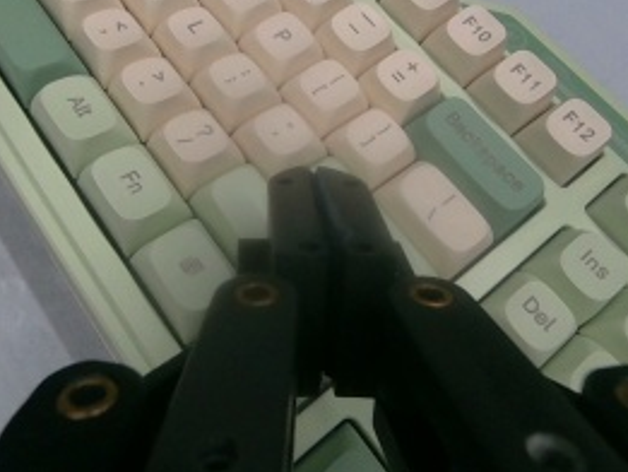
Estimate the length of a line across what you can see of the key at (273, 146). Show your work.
Actual size ≈ 1.6 cm
Edges: (252, 161), (306, 125)
Size in the image = √((306 − 252)² + (161 − 125)²) = 65 px
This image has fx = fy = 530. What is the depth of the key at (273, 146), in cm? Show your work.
Depth = focal length × actual size / size in the image = 530 × 1.6 / 65 = 13.0 cm
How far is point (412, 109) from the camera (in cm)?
13.6
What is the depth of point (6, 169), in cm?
12.2
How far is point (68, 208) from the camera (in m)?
0.12
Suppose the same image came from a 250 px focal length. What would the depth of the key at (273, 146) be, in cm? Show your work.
Depth = focal length × actual size / size in the image = 250 × 1.6 / 65 = 6.2 cm
